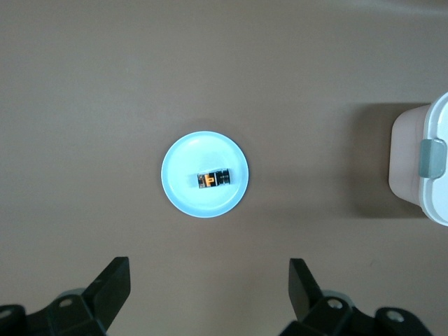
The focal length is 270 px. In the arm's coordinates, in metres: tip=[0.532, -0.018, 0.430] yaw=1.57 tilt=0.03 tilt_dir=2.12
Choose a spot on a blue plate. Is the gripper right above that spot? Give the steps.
Blue plate: at (183, 192)
Where the gripper would land: (216, 187)
Gap right in the picture ≈ -0.072 m
Gap up in the picture ≈ -0.015 m
Picture right, in the arm's axes = (cos(yaw), sin(yaw)) = (cos(1.57), sin(1.57)) = (0.001, 1.000)
Picture up, in the arm's axes = (-sin(yaw), cos(yaw)) = (-1.000, 0.001)
Move = gap right * picture right + gap up * picture up = -0.072 * (0.001, 1.000) + (-0.015) * (-1.000, 0.001) = (0.015, -0.072) m
Target = tip + move = (0.532, -0.018) + (0.015, -0.072) = (0.547, -0.090) m
Distance to move = sqrt(0.015^2 + (-0.072)^2) = 0.074 m
Lined up (within 0.02 m)? 0.074 >= 0.02, so no
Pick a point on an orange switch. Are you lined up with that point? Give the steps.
Orange switch: at (213, 179)
Where the gripper would land: (216, 187)
Gap right in the picture ≈ -0.005 m
Gap up in the picture ≈ 0.016 m
Picture right, in the arm's axes = (cos(yaw), sin(yaw)) = (cos(1.57), sin(1.57)) = (0.001, 1.000)
Picture up, in the arm's axes = (-sin(yaw), cos(yaw)) = (-1.000, 0.001)
Move = gap right * picture right + gap up * picture up = -0.005 * (0.001, 1.000) + 0.016 * (-1.000, 0.001) = (-0.016, -0.005) m
Target = tip + move = (0.532, -0.018) + (-0.016, -0.005) = (0.516, -0.023) m
Distance to move = sqrt((-0.016)^2 + (-0.005)^2) = 0.017 m
Lined up (within 0.02 m)? 0.017 < 0.02, so yes
